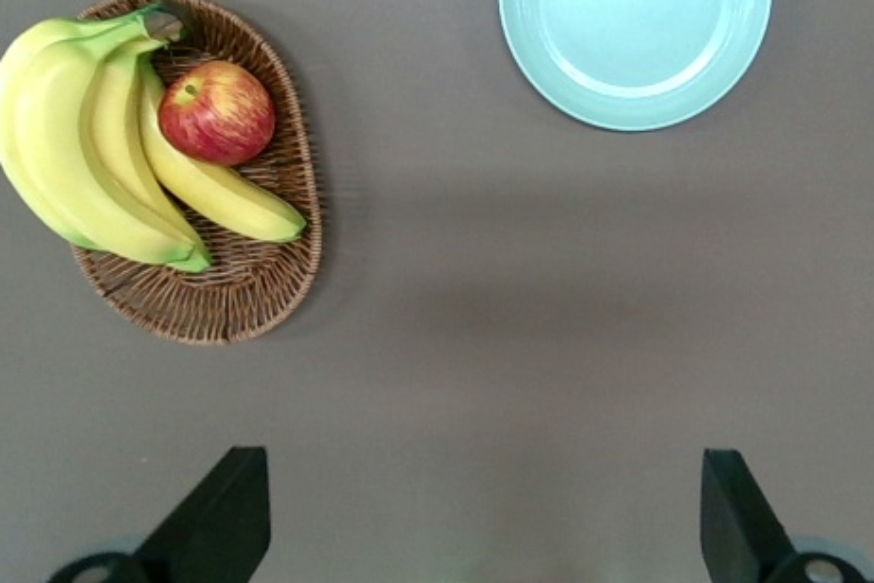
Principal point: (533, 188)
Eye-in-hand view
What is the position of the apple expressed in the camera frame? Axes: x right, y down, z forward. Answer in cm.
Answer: (-22.1, -5.2, 50.5)
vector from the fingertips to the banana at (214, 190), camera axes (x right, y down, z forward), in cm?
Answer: (-22.6, -6.1, 37.6)
